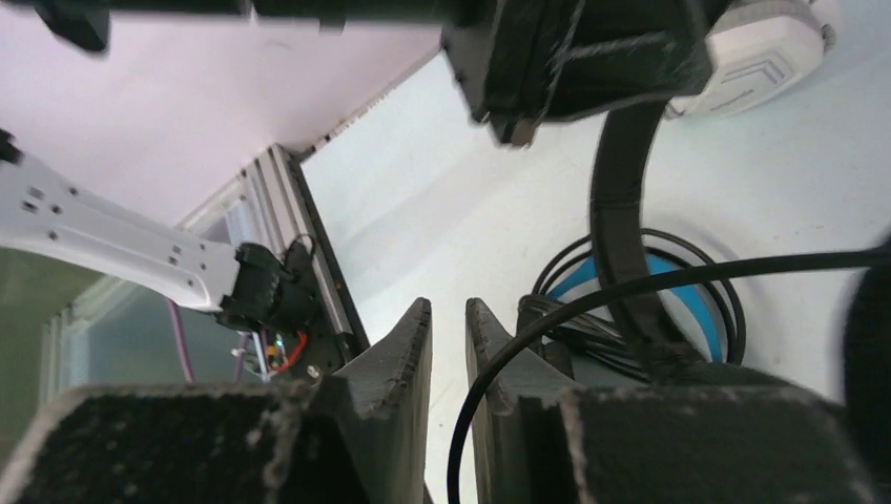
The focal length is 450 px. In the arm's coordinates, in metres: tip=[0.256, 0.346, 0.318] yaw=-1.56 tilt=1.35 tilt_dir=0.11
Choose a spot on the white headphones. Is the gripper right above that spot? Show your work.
White headphones: pixel (774, 36)
Going straight down, the gripper lands at: (601, 406)
Error right in the image ≈ 0.187 m
Error up in the image ≈ 0.253 m
Image right, in the arm's axes = (cos(yaw), sin(yaw)) = (cos(-1.56), sin(-1.56)) = (0.011, -1.000)
Image up, in the arm's axes = (-sin(yaw), cos(yaw)) = (1.000, 0.011)
Move = error right * image right + error up * image up = 0.187 * (0.011, -1.000) + 0.253 * (1.000, 0.011) = (0.255, -0.184) m
Goal = tip + move = (0.256, 0.346) + (0.255, -0.184) = (0.511, 0.162) m
Length of the move = sqrt(0.255^2 + (-0.184)^2) = 0.314 m
Lined up (within 0.02 m)? 0.314 >= 0.02, so no
